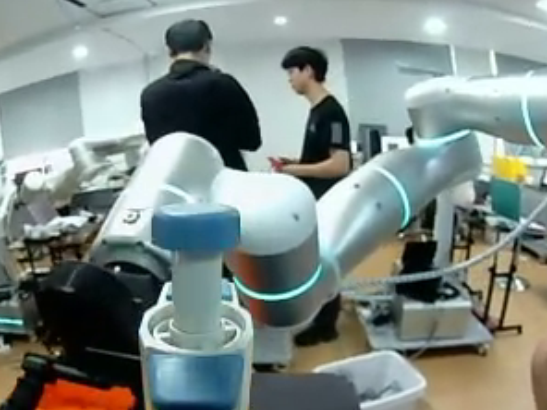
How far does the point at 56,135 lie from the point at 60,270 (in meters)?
5.985

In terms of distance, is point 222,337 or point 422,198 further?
point 422,198

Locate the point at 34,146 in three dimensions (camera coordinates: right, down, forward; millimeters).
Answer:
(-3648, -1055, 5285)

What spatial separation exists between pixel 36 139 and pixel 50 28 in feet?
8.648

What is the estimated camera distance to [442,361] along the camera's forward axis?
1.973 metres

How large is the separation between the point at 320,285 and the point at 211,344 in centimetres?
34.6

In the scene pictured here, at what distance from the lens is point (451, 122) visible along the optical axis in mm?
537

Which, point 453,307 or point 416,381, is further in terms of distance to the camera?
point 453,307

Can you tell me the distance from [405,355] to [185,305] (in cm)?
226.1

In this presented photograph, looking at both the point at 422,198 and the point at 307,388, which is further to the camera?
the point at 307,388

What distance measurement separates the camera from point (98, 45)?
4017mm

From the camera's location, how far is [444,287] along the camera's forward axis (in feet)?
7.161

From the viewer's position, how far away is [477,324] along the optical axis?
216.0 cm

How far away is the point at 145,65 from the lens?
5.059 metres

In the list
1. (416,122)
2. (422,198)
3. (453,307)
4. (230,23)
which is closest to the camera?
(422,198)

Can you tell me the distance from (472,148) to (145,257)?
0.504m

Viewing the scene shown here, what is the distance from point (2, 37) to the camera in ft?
9.796

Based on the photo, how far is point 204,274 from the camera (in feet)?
0.266

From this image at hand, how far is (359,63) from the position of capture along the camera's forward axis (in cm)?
506.4

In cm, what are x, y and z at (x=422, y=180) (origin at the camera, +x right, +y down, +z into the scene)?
(21.0, -4.1, 52.5)

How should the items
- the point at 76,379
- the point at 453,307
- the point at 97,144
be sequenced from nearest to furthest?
the point at 76,379 < the point at 97,144 < the point at 453,307

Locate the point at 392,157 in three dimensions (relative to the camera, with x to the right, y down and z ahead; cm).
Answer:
(17.0, -7.0, 53.8)

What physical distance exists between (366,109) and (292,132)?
3.525 feet
